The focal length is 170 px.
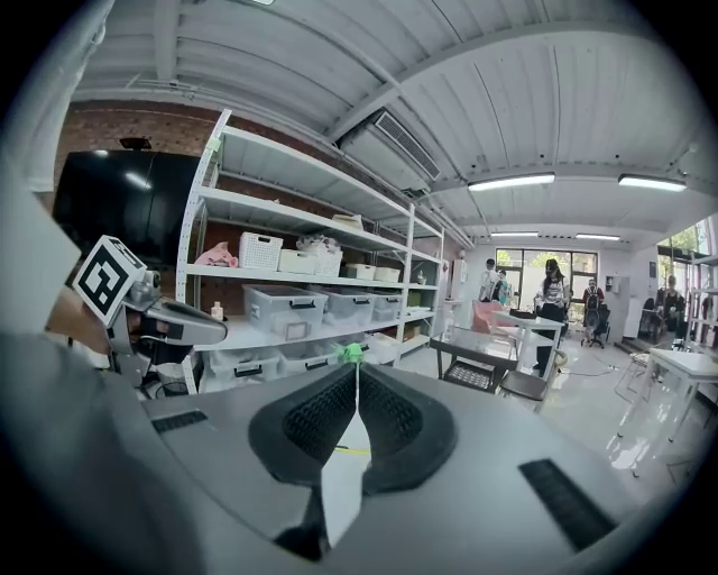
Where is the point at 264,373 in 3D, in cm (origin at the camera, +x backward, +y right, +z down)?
(-94.7, -62.3, 57.7)

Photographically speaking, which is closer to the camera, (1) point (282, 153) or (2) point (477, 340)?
(1) point (282, 153)

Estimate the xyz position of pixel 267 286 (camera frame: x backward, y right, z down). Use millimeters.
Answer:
(-1337, -784, 17)

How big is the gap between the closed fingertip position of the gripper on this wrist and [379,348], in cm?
160.9

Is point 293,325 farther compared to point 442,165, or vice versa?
point 442,165

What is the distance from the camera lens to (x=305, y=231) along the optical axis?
157.2 cm

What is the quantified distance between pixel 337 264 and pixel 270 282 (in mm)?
731

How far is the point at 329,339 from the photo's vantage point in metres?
1.436

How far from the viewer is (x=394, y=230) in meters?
2.687

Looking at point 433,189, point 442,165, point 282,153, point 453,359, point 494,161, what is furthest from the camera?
point 433,189

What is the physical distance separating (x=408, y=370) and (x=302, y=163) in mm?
2333

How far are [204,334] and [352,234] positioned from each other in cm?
131.3

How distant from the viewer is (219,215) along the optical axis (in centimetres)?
106.5

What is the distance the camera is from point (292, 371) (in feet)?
3.324

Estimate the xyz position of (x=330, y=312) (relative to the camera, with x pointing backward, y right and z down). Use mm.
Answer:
(-1404, -248, 235)

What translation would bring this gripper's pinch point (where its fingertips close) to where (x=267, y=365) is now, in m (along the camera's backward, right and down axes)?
(-0.843, -0.584, 0.464)

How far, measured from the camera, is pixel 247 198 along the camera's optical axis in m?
0.813

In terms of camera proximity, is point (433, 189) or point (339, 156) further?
point (433, 189)

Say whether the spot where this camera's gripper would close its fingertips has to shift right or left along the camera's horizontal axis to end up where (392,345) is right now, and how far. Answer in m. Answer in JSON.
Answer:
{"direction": "right", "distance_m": 0.343}

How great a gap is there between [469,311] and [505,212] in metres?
2.949

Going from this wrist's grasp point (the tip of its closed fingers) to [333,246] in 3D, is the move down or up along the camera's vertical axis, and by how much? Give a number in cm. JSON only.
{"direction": "up", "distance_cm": 36.7}

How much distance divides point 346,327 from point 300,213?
0.962 metres

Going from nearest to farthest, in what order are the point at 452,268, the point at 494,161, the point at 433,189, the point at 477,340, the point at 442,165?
the point at 477,340 → the point at 494,161 → the point at 442,165 → the point at 433,189 → the point at 452,268

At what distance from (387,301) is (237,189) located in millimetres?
1804

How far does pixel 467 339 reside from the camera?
1.168 meters

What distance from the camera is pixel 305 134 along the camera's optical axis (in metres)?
1.466

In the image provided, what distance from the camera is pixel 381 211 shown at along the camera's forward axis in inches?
76.39
